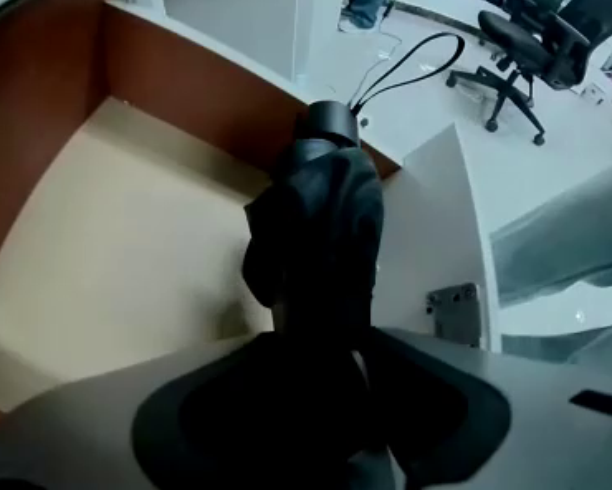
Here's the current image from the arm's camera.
The point at <100, 325> further away than the point at <526, 143>?
no

what is distance of the point at <187, 225> to the camera
Measure in mm. Tell me briefly.
Looks like 202 millimeters.

What depth does the camera see the point at <267, 156> at (mm)? Tell me briefly.
Close to 231 millimeters.

Camera-to-point at <483, 15> range (mm)? Tell me briefly.
Looks like 975 millimeters.

Could you estimate how far the point at <119, 264> is from the camera (mm)? Answer in a sentence.
I'd say 168 millimeters.

